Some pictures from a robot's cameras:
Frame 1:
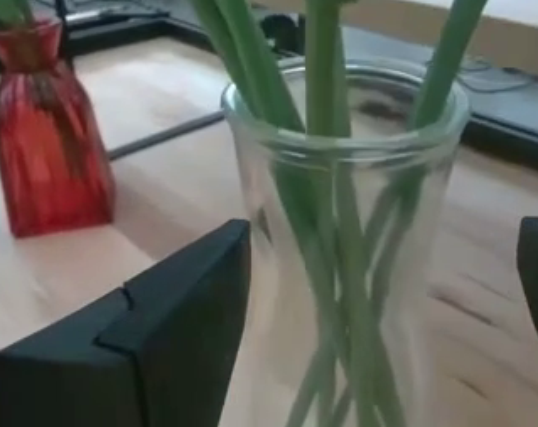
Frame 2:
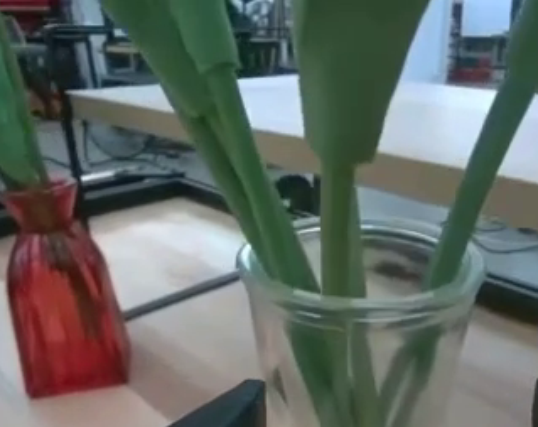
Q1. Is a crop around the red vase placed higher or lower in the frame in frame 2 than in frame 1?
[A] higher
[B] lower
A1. B

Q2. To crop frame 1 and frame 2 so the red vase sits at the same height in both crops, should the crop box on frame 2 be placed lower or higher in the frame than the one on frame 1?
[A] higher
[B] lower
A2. B

